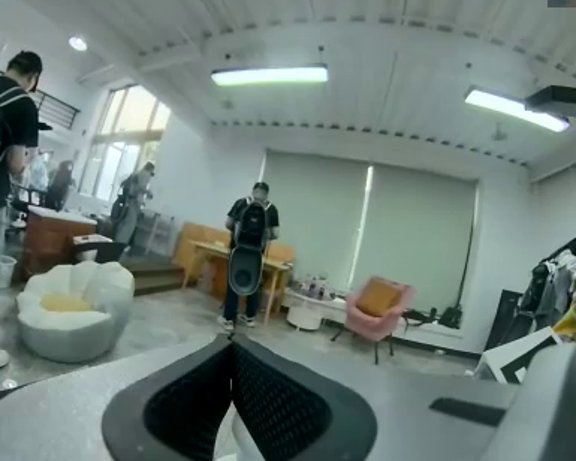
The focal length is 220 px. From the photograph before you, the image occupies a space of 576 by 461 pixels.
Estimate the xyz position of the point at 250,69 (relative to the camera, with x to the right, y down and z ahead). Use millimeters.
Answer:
(-287, -1576, 1917)

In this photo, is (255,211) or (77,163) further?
(77,163)

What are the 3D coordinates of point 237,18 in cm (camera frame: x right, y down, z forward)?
(-34.3, -197.7, 160.4)

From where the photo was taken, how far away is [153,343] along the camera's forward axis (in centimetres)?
151.5

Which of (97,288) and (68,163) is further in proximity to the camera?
(68,163)

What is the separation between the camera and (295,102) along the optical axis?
2.970 meters

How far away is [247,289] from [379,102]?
2.752 m

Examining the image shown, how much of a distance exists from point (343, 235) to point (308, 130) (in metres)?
1.777

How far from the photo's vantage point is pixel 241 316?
2.696 meters

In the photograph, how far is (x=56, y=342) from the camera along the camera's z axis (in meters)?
0.730

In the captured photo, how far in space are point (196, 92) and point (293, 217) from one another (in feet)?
8.232

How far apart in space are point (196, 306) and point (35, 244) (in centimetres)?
201.6

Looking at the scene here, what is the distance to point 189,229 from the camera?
378.6cm

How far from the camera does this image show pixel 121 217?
2.937m

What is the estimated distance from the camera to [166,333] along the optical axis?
1766 mm

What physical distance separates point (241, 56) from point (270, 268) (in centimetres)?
257.9

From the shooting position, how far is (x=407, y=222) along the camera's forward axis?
11.392 feet

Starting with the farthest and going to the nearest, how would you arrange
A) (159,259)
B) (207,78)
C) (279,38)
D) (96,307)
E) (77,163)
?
(77,163) > (159,259) > (207,78) > (279,38) > (96,307)

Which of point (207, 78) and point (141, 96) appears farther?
point (141, 96)

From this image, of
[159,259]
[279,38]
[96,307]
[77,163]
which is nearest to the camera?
[96,307]

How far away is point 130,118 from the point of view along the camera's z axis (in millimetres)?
4279

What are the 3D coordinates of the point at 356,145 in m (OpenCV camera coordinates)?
(1.114, -1.305, 3.510)

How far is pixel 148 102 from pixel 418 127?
5.518 meters
